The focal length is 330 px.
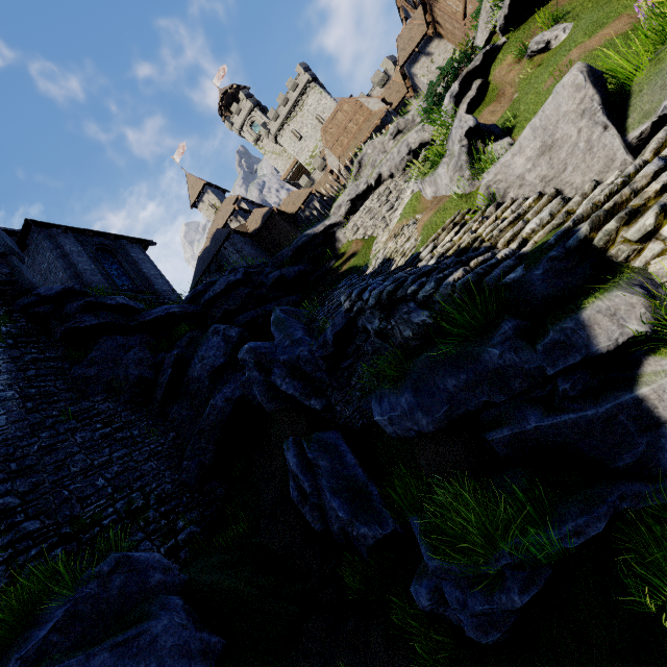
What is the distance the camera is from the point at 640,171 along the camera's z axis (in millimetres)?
4570

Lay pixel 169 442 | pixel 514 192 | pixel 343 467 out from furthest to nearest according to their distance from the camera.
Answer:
pixel 169 442, pixel 343 467, pixel 514 192

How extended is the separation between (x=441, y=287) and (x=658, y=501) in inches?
136

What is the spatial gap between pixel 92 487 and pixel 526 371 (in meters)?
13.0

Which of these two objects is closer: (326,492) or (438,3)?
(326,492)

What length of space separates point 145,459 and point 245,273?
9987 mm

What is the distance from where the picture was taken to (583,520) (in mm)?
3391

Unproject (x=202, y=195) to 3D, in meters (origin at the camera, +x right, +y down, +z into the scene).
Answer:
(-17.17, -18.13, 43.78)

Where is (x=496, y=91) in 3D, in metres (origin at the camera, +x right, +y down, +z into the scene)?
(5.32, -7.91, 10.88)

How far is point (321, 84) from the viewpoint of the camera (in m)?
52.8

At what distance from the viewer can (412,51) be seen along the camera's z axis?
2533 cm

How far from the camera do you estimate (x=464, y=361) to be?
4461 mm

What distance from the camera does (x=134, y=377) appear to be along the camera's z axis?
14094 mm

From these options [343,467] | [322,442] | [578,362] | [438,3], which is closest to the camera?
[578,362]

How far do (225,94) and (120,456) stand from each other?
6859cm

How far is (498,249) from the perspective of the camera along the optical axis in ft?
19.4

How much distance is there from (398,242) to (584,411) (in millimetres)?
8309

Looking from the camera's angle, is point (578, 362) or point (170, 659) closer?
point (578, 362)

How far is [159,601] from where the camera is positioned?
20.6 feet

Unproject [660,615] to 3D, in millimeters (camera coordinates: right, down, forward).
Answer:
(3096, 2671, 3160)

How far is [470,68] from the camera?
37.1 ft

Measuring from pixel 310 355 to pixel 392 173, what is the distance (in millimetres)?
13979
